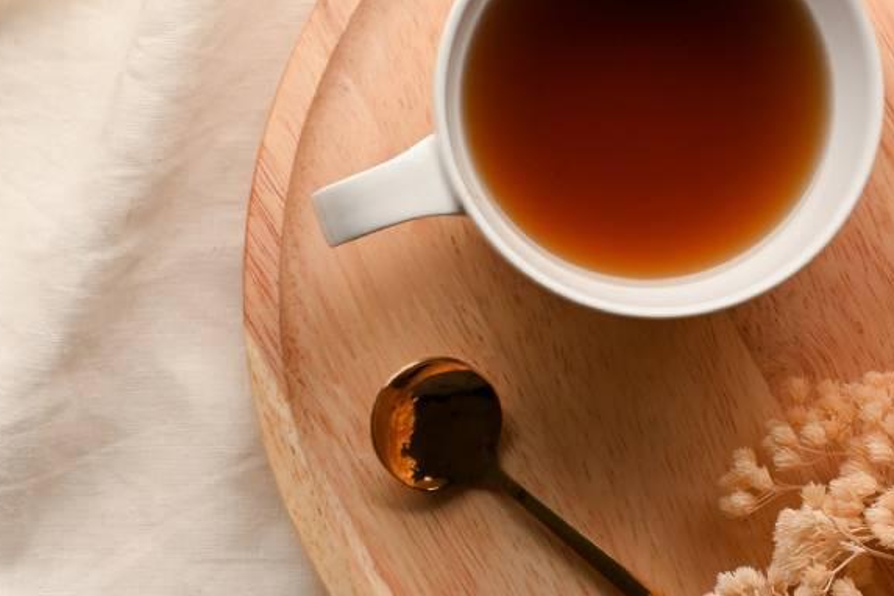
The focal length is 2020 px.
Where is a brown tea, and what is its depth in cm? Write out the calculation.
Position in the image: (648, 95)
Edge pixels: (464, 109), (823, 85)
Span in pixels = √((823 - 464)² + (109 - 85)²) = 360 px
Real span ≈ 7.4 cm
Depth = focal length × real span / span in pixels = 2020 × 7.4 / 360 = 41.5 cm
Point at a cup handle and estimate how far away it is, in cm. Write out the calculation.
Position in the image: (387, 194)
Edge pixels: (320, 220), (443, 172)
Span in pixels = √((443 - 320)² + (220 - 172)²) = 132 px
Real span ≈ 2.5 cm
Depth = focal length × real span / span in pixels = 2020 × 2.5 / 132 = 38.3 cm
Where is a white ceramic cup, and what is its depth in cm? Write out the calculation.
Position in the image: (623, 295)
Edge pixels: (320, 222), (869, 25)
Span in pixels = √((869 - 320)² + (222 - 25)²) = 583 px
Real span ≈ 11.4 cm
Depth = focal length × real span / span in pixels = 2020 × 11.4 / 583 = 39.5 cm
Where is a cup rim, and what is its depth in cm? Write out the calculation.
Position in the image: (844, 156)
Edge pixels: (436, 81), (877, 150)
Span in pixels = √((877 - 436)² + (150 - 81)²) = 446 px
Real span ≈ 8.6 cm
Depth = focal length × real span / span in pixels = 2020 × 8.6 / 446 = 39.0 cm
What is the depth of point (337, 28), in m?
0.425
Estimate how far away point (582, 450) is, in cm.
42.0
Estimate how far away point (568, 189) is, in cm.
41.9
